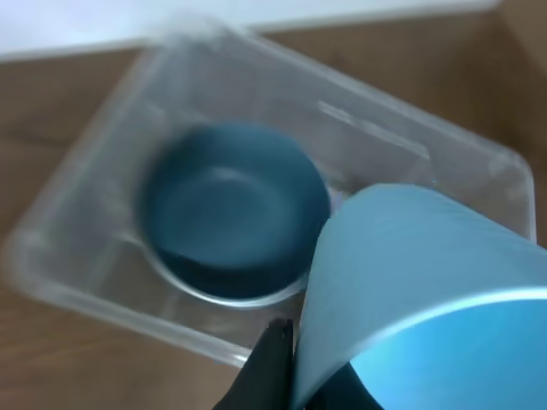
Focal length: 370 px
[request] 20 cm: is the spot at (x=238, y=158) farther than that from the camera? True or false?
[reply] true
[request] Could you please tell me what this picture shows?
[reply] A light blue cup-like object is held by a dark gripper near a clear plastic bin that has a dark blue bowl in it.
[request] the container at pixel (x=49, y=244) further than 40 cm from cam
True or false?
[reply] false
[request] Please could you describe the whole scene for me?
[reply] A clear plastic bin sits on a brown surface with a dark blue, round bowl inside it. In the foreground, a light blue cup-like object is held by a dark gripper. The background is blurry, with a pale area along the top.
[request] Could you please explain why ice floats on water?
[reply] Ice floats because it is less dense than liquid water.
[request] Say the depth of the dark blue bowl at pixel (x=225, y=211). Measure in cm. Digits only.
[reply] 37.4
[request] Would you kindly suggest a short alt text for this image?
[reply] Light blue cup near bin with bowl
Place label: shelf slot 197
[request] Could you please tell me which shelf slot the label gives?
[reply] Shelf slot 197
